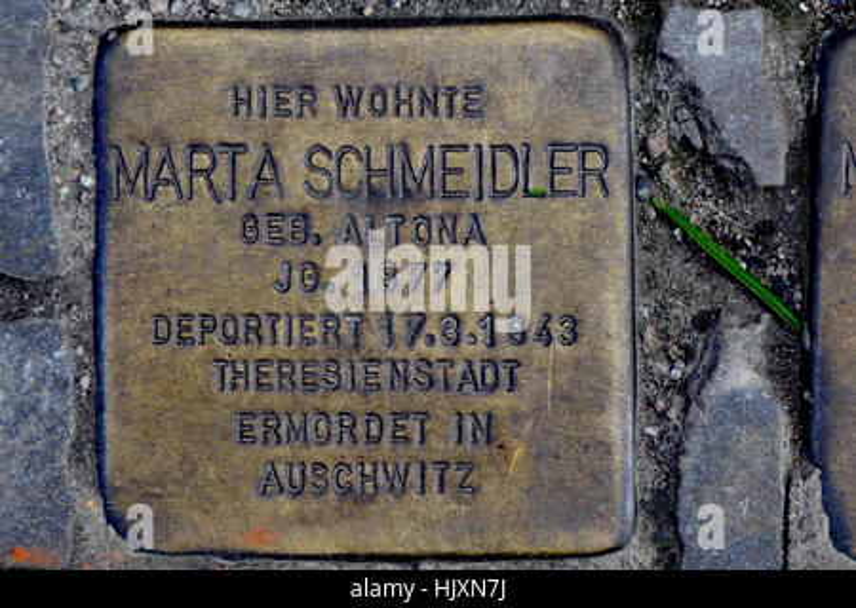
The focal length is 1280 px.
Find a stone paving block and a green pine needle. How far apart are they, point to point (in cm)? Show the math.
Stone paving block: pixel (733, 462), depth ≈ 23.2 cm
Green pine needle: pixel (731, 265), depth ≈ 23.1 cm
Difference in the image plane ≈ 3.6 cm
Depth difference = 23.2 - 23.1 = 0.1 cm
Distance = sqrt(difference in the image plane^2 + depth difference^2) = sqrt(3.6^2 + 0.1^2) = 3.6 cm
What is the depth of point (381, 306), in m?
0.23
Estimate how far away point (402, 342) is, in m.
0.23
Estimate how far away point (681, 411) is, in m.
0.23
